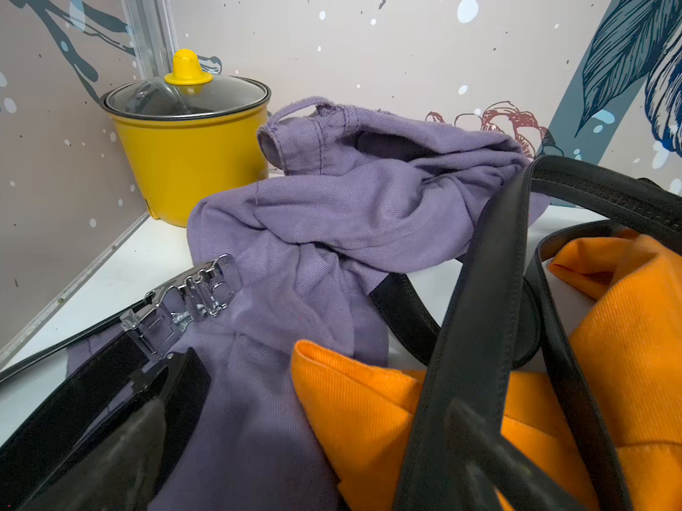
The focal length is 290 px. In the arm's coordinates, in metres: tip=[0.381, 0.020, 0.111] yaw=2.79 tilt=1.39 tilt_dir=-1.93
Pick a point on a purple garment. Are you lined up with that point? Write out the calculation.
Purple garment: pixel (330, 212)
Going straight down, the gripper lands at: (296, 489)
Error right in the image ≈ 0.022 m
Error up in the image ≈ 0.150 m
Image right, in the arm's axes = (cos(yaw), sin(yaw)) = (cos(2.79), sin(2.79)) = (-0.939, 0.344)
Image up, in the arm's axes = (-sin(yaw), cos(yaw)) = (-0.344, -0.939)
Move = error right · image right + error up · image up = 0.022 · (-0.939, 0.344) + 0.150 · (-0.344, -0.939) = (-0.072, -0.133) m
New position = tip + move = (0.381, 0.020) + (-0.072, -0.133) = (0.309, -0.113) m
Distance to move = √((-0.072)² + (-0.133)²) = 0.151 m
Lined up (within 0.02 m)? 0.151 ≥ 0.02, so no
